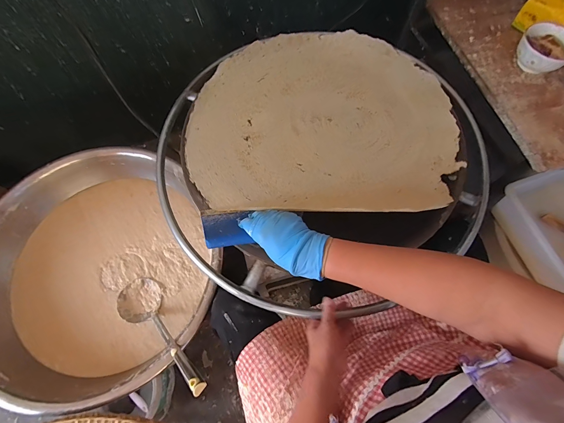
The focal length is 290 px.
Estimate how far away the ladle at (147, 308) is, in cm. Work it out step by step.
Endpoints: (120, 291), (206, 385)
True size ≈ 28.1 cm
Size in pixels = √((206 − 120)² + (385 − 291)²) = 127 px
Depth = focal length × true size / size in pixels = 290 × 28.1 / 127 = 64.2 cm
